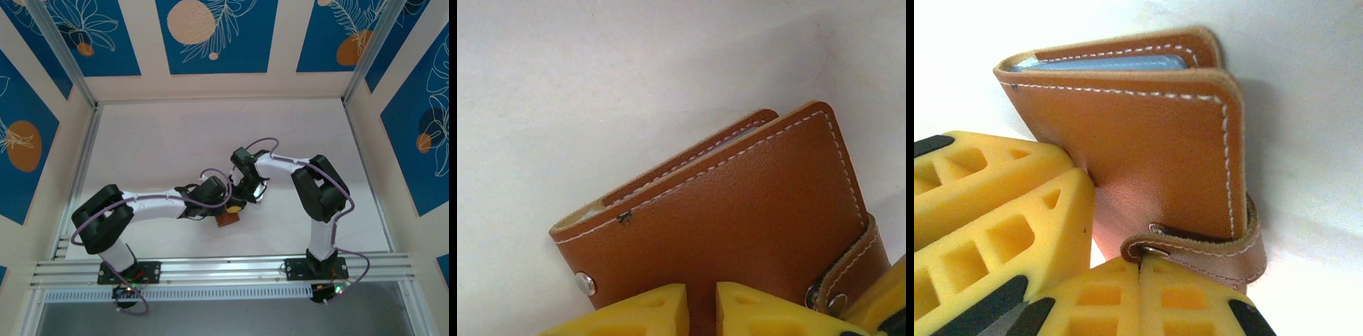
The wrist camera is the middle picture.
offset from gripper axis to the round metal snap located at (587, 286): 27 millimetres left and 10 millimetres up
